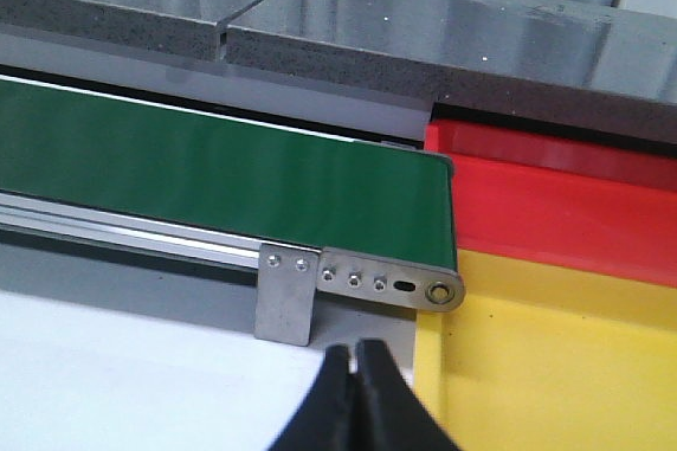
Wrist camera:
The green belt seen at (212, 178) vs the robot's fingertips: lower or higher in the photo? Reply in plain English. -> The green belt seen at (212, 178) is higher in the photo.
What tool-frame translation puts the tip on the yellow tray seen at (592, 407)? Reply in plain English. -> The TCP reaches the yellow tray seen at (592, 407) after a tool-frame translation of 13.5 centimeters to the right, 14.4 centimeters down and 18.4 centimeters forward.
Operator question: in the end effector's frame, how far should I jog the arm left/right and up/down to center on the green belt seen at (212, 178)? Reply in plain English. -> To line the gripper up with the green belt seen at (212, 178) in its own frame, it should move 9.2 centimeters to the left and 2.8 centimeters down.
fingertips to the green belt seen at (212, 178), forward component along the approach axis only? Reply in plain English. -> The forward offset of the green belt seen at (212, 178) from the gripper's fingertips along the gripper's axis is 25.7 centimeters.
